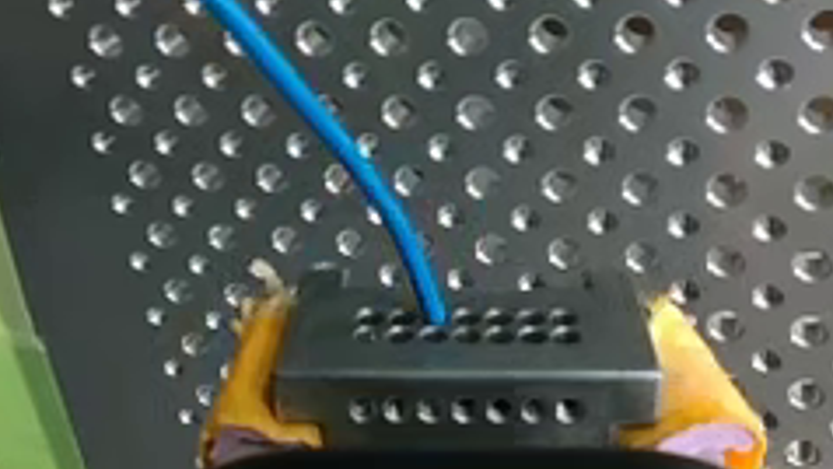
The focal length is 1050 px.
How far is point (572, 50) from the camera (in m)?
0.245
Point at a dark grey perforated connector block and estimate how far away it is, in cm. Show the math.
Pixel: (533, 372)
Opposite edges: (281, 357), (656, 362)
Span in pixels = sqrt((656 - 281)^2 + (362 - 357)^2) = 375 px
True span: about 4.1 cm
Depth = focal length * true span / span in pixels = 1050 * 4.1 / 375 = 11.5 cm
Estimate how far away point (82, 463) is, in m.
0.373
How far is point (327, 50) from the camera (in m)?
0.263
